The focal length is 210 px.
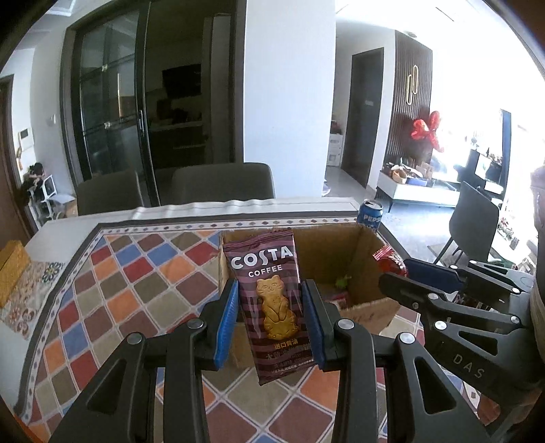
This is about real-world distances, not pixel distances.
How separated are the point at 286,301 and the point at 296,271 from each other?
1.9cm

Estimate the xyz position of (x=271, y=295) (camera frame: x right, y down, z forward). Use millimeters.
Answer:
(1, 36, 116)

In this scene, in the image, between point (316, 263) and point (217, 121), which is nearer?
point (316, 263)

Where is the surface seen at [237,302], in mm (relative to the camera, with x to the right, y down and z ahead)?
(-18, 39, 110)

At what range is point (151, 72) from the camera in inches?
85.77

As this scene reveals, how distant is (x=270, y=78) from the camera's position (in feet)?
3.445

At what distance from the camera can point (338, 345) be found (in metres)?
0.069

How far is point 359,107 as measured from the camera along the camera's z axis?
8.937 feet

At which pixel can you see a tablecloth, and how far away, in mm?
(112, 292), 352 mm

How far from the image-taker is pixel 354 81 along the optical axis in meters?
2.523

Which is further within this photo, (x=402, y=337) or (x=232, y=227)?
(x=232, y=227)

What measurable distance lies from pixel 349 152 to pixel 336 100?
41.72 inches

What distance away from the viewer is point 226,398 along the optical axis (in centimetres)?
22.2

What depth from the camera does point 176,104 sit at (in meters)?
2.628

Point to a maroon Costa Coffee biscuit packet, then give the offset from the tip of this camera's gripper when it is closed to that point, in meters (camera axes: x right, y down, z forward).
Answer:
[268,300], offset (0.000, 0.004, -0.015)

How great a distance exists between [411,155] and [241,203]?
2.581 meters

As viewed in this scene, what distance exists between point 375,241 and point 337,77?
3.981 meters

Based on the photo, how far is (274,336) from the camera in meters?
0.110
